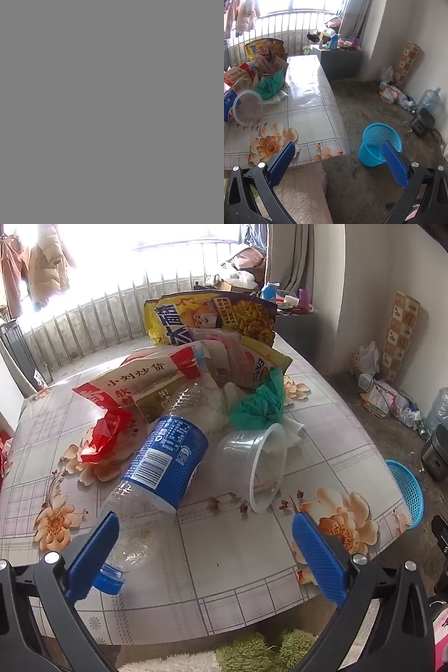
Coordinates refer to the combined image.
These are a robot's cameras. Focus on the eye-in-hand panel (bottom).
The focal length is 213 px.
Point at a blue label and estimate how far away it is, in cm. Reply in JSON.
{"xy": [165, 462], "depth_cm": 19.9}
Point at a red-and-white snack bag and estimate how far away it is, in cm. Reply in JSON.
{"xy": [141, 379], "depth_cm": 26.4}
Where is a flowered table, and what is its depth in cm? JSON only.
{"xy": [203, 568], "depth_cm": 17.8}
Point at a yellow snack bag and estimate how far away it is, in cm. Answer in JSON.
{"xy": [209, 317], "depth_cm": 28.2}
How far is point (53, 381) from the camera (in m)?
1.589
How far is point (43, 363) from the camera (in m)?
1.537
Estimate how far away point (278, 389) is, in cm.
25.8
